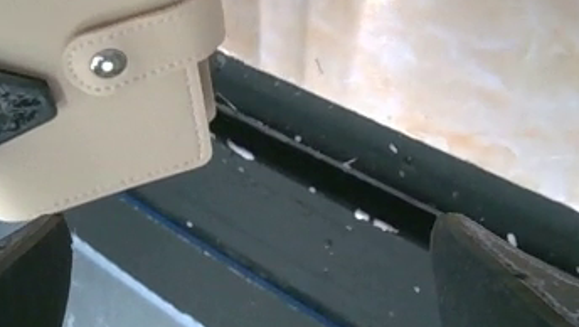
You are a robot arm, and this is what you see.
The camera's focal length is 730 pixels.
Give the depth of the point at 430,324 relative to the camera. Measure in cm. About 27.1 centimeters.
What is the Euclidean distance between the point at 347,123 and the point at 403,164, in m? 0.025 meters or so.
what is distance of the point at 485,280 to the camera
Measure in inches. About 4.6 inches from the camera.
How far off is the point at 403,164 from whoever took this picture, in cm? It's roughly 25.3 centimeters from the lens.
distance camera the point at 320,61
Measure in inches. About 9.8 inches.
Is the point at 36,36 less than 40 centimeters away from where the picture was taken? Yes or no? yes
